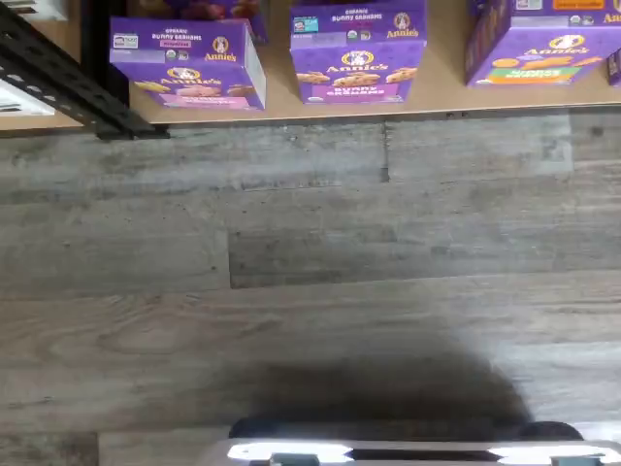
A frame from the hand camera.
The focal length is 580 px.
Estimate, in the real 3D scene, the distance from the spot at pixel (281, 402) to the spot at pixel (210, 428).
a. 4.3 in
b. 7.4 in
a. 4.3 in
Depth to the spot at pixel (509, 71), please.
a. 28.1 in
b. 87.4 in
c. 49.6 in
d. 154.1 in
a. 28.1 in
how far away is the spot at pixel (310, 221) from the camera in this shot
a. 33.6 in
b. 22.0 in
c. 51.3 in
a. 33.6 in
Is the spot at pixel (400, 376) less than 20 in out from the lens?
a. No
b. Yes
a. No
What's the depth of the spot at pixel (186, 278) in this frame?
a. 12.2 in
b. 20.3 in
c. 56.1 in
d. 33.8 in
d. 33.8 in
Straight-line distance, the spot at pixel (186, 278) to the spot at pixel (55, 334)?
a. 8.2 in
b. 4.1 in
a. 8.2 in
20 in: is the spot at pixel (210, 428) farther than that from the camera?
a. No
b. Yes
b. Yes
